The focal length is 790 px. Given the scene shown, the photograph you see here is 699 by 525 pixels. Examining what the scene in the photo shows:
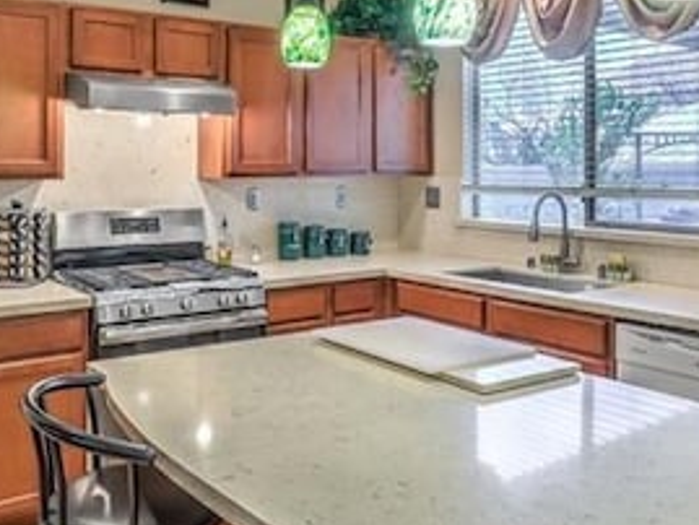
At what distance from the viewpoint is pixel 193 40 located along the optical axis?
3801 mm

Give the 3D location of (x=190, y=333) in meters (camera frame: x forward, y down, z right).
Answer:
(3.48, 0.30, -0.70)

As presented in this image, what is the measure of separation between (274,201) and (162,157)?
2.50ft

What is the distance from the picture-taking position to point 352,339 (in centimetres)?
242

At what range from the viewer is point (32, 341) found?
3.13m

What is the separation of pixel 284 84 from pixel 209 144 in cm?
52

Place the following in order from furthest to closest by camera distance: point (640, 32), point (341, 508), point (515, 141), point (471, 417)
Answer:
point (515, 141), point (640, 32), point (471, 417), point (341, 508)

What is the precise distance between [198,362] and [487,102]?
2913 mm

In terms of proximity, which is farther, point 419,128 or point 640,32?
point 419,128

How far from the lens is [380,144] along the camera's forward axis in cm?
462

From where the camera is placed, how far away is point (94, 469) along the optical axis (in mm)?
1994

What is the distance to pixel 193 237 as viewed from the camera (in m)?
4.22

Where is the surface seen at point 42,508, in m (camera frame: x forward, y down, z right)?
(1.74, 0.52, -0.66)

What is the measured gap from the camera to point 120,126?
3.91m

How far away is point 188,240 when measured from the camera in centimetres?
420

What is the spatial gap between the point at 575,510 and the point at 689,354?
6.03 ft

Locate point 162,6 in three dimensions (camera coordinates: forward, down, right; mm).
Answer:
(4021, -1355, -990)

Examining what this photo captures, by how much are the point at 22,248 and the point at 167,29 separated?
4.03ft

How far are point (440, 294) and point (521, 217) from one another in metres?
0.79

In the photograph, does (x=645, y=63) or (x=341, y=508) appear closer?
(x=341, y=508)

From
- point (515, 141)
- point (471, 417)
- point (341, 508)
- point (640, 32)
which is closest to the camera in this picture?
point (341, 508)

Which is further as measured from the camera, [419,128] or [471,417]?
[419,128]

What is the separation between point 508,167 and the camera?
177 inches
